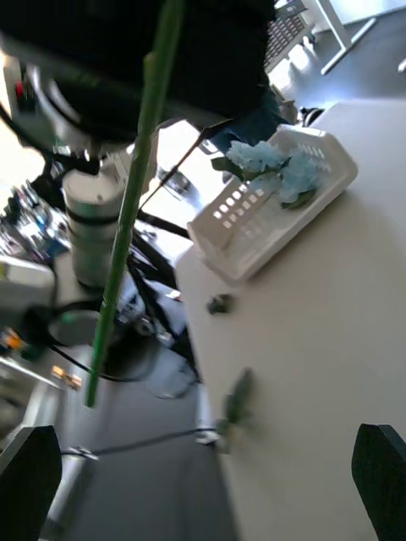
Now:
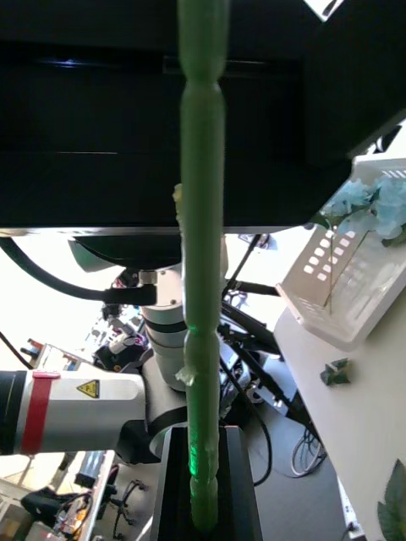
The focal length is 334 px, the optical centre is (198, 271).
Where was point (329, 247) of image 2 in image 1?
[239, 199]
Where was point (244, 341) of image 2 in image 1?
[146, 271]
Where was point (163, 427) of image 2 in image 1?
[68, 311]
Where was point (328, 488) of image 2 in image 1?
[191, 407]
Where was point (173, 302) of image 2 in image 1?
[100, 198]
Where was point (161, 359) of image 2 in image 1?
[76, 252]
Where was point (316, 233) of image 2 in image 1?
[231, 184]
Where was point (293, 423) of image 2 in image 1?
[174, 354]
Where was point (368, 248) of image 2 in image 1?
[269, 208]
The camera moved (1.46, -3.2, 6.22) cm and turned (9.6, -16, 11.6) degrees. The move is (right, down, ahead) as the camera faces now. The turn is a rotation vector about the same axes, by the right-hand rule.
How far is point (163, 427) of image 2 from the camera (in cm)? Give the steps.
In image 1: (68, 311)
Lens distortion: small
Without the rotation = (68, 311) rotated by (-9.6, 16, -11.6) degrees = (180, 381)
Shift in y = 381 − 427 = -46 px
Pixels from centre = 381 − 271 = 110 px
Depth = (focal length × move down − pixels from centre × move ahead) ÷ shift = (334 × (-3.2) − 110 × 6.22) ÷ (-46) = (-1068.8 − 684.2) ÷ (-46) = -1753 ÷ (-46) = 38.1 cm
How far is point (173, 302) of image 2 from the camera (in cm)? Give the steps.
In image 1: (100, 198)
Lens distortion: small
Without the rotation = (100, 198) rotated by (-9.6, 16, -11.6) degrees = (190, 268)
Shift in y = 268 − 302 = -34 px
Pixels from centre = 268 − 271 = -3 px
Depth = (focal length × move down − pixels from centre × move ahead) ÷ shift = (334 × (-3.2) − (-3) × 6.22) ÷ (-34) = (-1068.8 − (-18.66)) ÷ (-34) = -1050.14 ÷ (-34) = 30.9 cm
